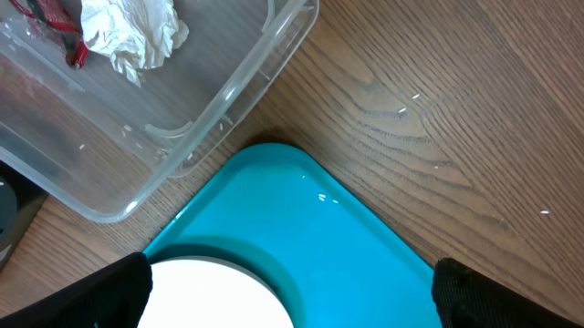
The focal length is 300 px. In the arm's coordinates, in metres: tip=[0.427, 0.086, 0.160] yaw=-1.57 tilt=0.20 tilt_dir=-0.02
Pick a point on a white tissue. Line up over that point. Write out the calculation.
White tissue: pixel (134, 31)
Where the gripper would land: (292, 157)
Gap right in the image ≈ -0.101 m
Gap up in the image ≈ 0.091 m
Image right, in the arm's axes = (cos(yaw), sin(yaw)) = (cos(-1.57), sin(-1.57)) = (0.001, -1.000)
Image up, in the arm's axes = (-sin(yaw), cos(yaw)) = (1.000, 0.001)
Move = gap right × image right + gap up × image up = -0.101 × (0.001, -1.000) + 0.091 × (1.000, 0.001) = (0.091, 0.101) m
New position = tip + move = (0.427, 0.086) + (0.091, 0.101) = (0.518, 0.187) m
Distance to move = √(0.091² + 0.101²) = 0.136 m
Already lined up (within 0.02 m)? 0.136 ≥ 0.02, so no
